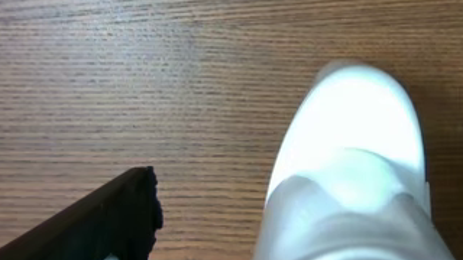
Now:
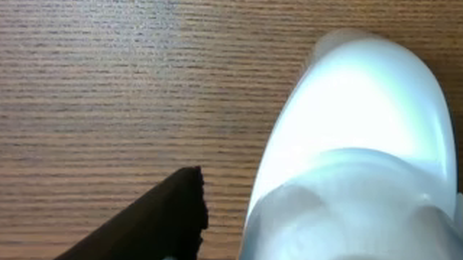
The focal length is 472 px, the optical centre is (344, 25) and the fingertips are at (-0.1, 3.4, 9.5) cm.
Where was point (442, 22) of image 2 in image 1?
[428, 52]
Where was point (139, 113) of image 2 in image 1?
[164, 134]
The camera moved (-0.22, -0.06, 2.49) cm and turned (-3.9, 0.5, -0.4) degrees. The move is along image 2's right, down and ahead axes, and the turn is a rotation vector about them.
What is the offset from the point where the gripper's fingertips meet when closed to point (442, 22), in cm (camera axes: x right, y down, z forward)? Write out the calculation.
Match in image 1: (428, 52)
Lens distortion: small
With the camera's turn undone = (428, 52) rotated by (3.9, -0.5, 0.4) degrees = (424, 20)
Parallax in x = 424 - 442 = -18 px
Pixels from centre = 424 - 344 = 80 px
Depth = (focal length · move right - pixels from centre · move ahead) / parallax = (472 · (-0.22) - 80 · 2.49) / (-18) = (-103.84 - 199.2) / (-18) = -303.04 / (-18) = 16.8 cm
Right of the camera = (x - centre x) · depth / focal length = (442 - 344) · 16.8 / 472 = 3.5 cm
Down from the camera = (y - centre y) · depth / focal length = (22 - 25) · 16.8 / 472 = -0.1 cm
From the fingertips = (right, down, depth) - fingertips = (3.5, -0.1, 16.8) - (-0.1, 3.4, 9.5) = (3.6, -3.5, 7.3) cm
Would the fingertips close on that exact spot? no
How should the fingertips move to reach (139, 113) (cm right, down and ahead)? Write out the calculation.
Match in image 1: (164, 134)
Lens distortion: small
With the camera's turn undone = (164, 134) rotated by (3.9, -0.5, 0.4) degrees = (161, 100)
Parallax in x = 161 - 139 = 22 px
Pixels from centre = 161 - 344 = -183 px
Depth = (focal length · move right - pixels from centre · move ahead) / parallax = (472 · (-0.22) - (-183) · 2.49) / 22 = (-103.84 - (-455.67)) / 22 = 351.83 / 22 = 16.0 cm
Right of the camera = (x - centre x) · depth / focal length = (139 - 344) · 16.0 / 472 = -6.9 cm
Down from the camera = (y - centre y) · depth / focal length = (113 - 25) · 16.0 / 472 = 3.0 cm
From the fingertips = (right, down, depth) - fingertips = (-6.9, 3.0, 16.0) - (-0.1, 3.4, 9.5) = (-6.8, -0.4, 6.5) cm
Would the fingertips close on that exact spot? no
